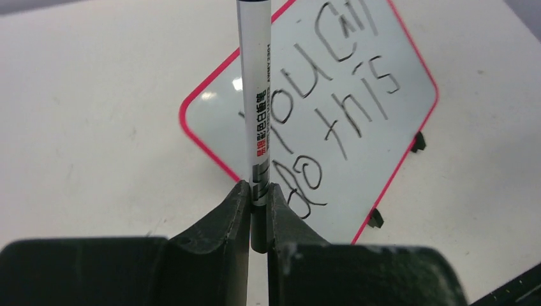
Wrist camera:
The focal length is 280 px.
Q: what's the gap in depth from the white marker at [255, 96] to the spot at pixel [185, 110]
A: 0.157 m.
Q: Quick one: depth of the spot at pixel [20, 250]?
A: 0.033 m.
Q: Compute the depth of the spot at pixel [168, 107] in camera coordinates.
A: 0.439 m.
Q: In this picture, how far from the camera is the spot at pixel [99, 205]?
A: 0.379 m.
Q: Looking at this photo, what's the depth of the spot at pixel [422, 294]?
A: 0.030 m.
Q: Need the farther of the spot at pixel [518, 85] and the spot at pixel [463, 178] from the camera.
A: The spot at pixel [518, 85].
